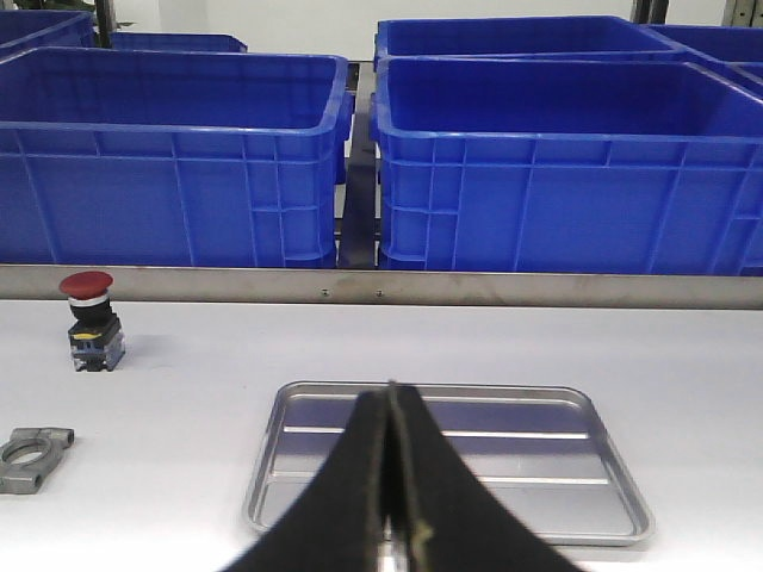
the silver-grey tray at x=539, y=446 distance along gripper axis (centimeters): 24
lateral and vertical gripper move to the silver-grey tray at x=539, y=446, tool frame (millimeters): 107 right, then 184 down
